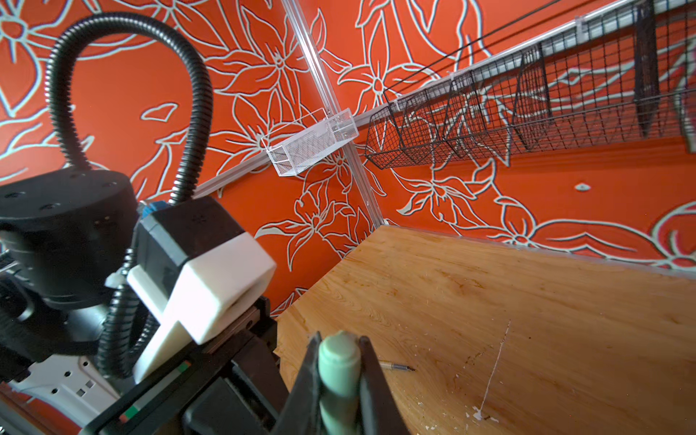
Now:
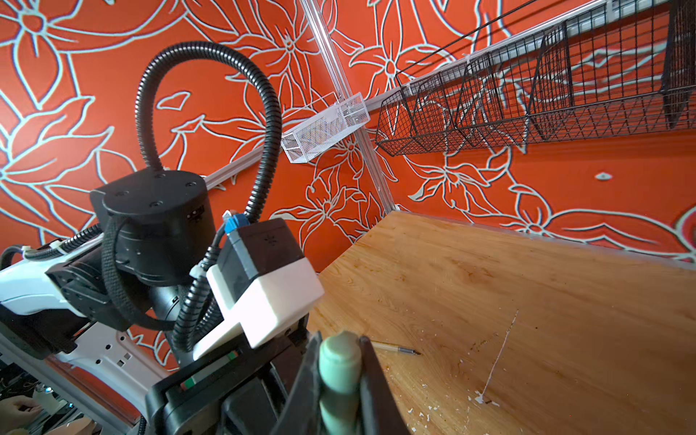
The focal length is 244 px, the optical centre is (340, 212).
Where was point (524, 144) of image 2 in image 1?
[508, 157]
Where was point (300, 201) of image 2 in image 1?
[288, 215]
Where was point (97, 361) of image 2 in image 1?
[53, 391]
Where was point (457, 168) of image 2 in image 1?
[444, 182]
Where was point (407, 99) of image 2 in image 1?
[395, 115]
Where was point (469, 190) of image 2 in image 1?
[456, 203]
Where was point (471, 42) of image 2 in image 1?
[454, 62]
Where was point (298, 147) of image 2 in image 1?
[287, 161]
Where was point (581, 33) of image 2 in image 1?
[555, 53]
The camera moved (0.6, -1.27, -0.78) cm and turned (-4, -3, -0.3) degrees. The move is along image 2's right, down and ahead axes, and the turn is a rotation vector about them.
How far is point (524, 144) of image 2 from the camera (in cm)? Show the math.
Same point in image 1: (508, 157)
Lens distortion: small
Without the rotation = (508, 157) rotated by (4, 3, 0.3) degrees = (531, 137)
Shift in x = 531 - 524 = 7 px, too small to triangulate
Depth ≈ 50.8 cm
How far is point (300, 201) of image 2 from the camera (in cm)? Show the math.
Same point in image 1: (288, 215)
Lens distortion: small
Without the rotation = (288, 215) rotated by (4, 3, 0.3) degrees = (301, 198)
Shift in y = 198 - 201 = -3 px, too small to triangulate
Depth ≈ 83.4 cm
